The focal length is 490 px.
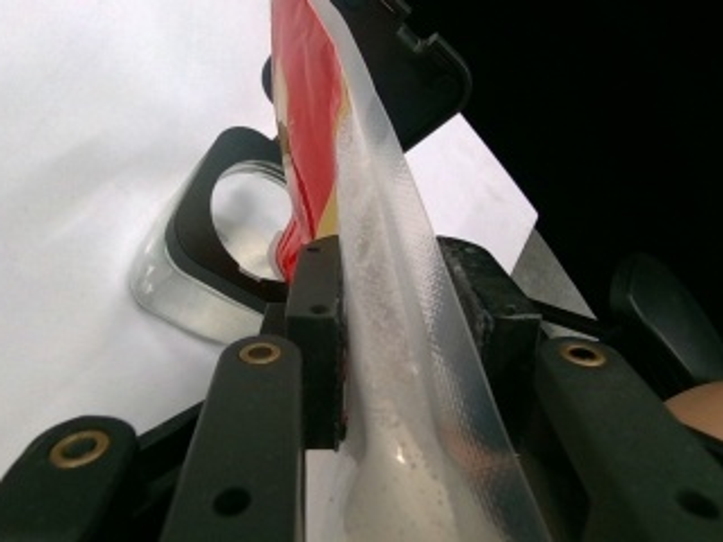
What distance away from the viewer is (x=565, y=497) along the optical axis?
6.8 cm

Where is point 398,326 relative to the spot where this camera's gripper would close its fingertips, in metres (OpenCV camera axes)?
(0.001, 0.007, -0.030)

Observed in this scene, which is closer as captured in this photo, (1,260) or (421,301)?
(421,301)

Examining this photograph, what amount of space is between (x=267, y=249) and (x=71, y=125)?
0.124m

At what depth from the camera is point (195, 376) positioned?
25.4cm

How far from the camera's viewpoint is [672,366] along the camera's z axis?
1.258ft

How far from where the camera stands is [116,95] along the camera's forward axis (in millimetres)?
272

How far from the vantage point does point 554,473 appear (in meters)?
0.071

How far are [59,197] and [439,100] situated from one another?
189mm

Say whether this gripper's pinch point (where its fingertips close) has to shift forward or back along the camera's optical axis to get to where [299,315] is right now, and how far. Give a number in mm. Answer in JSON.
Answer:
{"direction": "back", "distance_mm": 33}

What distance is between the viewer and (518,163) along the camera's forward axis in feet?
4.022

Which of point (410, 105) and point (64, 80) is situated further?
point (64, 80)

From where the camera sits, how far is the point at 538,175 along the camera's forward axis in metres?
1.224

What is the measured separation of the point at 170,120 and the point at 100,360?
0.146m

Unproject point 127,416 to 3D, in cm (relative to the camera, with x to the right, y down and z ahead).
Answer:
(-11.2, 7.0, 22.9)

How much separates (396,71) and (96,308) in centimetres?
17.8

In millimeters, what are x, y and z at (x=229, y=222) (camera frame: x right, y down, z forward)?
(-80, -29, 292)

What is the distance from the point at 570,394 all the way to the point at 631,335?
1.215 ft

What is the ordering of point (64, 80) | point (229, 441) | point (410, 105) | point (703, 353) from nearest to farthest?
1. point (229, 441)
2. point (410, 105)
3. point (64, 80)
4. point (703, 353)

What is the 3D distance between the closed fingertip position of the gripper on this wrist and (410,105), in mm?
115

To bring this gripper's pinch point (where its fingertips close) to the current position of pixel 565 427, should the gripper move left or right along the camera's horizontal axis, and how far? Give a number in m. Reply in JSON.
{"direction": "right", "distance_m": 0.021}

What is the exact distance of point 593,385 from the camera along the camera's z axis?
68 mm

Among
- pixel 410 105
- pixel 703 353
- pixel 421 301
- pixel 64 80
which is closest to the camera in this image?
pixel 421 301

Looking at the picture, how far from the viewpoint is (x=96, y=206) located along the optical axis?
0.247 metres

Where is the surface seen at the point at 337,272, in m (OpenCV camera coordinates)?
(-0.005, 0.000, 0.093)

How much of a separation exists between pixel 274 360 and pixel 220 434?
1.6cm

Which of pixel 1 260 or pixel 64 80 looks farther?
pixel 64 80
